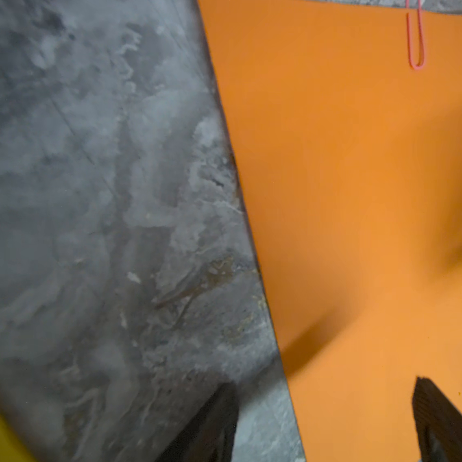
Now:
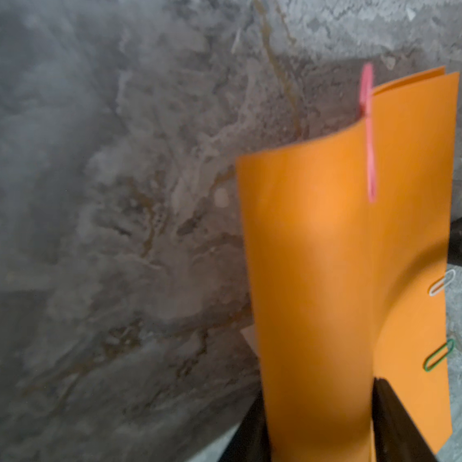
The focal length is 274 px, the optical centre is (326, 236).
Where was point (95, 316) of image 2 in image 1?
[201, 250]
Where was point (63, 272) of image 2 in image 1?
[180, 213]
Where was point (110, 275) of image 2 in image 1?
[211, 218]
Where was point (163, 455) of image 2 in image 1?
[251, 374]
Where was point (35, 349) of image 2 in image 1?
[163, 273]
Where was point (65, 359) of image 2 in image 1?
[182, 283]
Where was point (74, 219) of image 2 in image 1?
[186, 172]
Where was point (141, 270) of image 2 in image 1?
[231, 214]
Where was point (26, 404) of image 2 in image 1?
[157, 317]
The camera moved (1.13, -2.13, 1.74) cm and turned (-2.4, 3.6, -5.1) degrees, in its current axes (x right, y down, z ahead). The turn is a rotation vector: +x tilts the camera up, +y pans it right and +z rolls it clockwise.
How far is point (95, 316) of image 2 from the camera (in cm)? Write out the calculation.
Match in image 1: (201, 250)
Lens distortion: small, but non-square pixels can throw off triangulation
Depth ≈ 6.6 cm
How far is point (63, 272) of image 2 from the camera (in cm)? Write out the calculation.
Match in image 1: (180, 213)
Lens distortion: small
With the camera's turn undone = (180, 213) rotated by (2.4, -3.6, 5.1) degrees = (160, 186)
Parallax in x = 160 - 63 = 97 px
Pixels from centre = 160 - 326 = -166 px
Depth = (focal length · move right - pixels from centre · move ahead) / parallax = (274 · 1.13 - (-166) · 1.74) / 97 = (309.62 - (-288.84)) / 97 = 598.46 / 97 = 6.2 cm
